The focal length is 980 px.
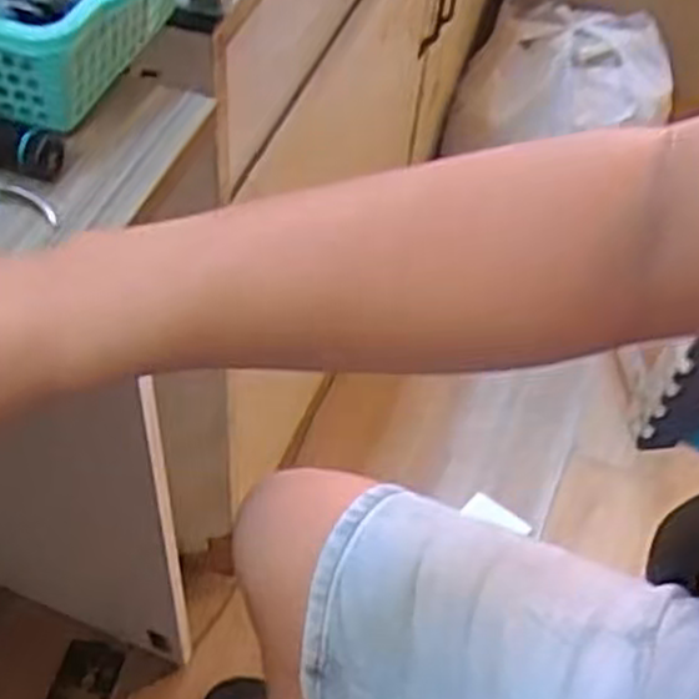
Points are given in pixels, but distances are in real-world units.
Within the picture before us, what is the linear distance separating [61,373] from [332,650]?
30.1 cm

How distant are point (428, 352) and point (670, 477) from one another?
100.4 cm

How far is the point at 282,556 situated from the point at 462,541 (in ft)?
0.463

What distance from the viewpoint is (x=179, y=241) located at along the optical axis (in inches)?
14.74

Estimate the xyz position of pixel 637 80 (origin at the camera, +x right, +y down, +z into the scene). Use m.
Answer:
(0.390, -0.363, 1.510)

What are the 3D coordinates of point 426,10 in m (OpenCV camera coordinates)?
(0.080, -0.380, 1.221)

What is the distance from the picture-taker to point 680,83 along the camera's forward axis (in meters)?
1.548

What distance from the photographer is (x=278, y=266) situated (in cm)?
38.8

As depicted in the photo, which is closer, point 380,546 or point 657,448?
point 380,546

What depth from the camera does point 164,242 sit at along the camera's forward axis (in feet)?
1.224

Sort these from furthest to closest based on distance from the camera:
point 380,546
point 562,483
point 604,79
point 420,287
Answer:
point 604,79 → point 562,483 → point 380,546 → point 420,287

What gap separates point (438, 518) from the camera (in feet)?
2.022

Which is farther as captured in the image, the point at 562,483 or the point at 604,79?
the point at 604,79

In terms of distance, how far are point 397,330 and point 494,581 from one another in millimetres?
217

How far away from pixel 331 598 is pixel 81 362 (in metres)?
0.286

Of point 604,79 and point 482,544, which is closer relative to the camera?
point 482,544

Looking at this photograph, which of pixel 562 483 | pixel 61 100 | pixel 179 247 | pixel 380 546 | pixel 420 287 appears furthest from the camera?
pixel 562 483

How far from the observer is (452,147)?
1.503 meters

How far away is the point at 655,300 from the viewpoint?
0.415 metres

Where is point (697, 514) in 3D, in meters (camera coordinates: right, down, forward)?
(0.199, 0.098, 0.594)

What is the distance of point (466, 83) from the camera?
1492 mm

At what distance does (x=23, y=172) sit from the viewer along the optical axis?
0.507 m

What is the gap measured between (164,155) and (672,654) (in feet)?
1.219
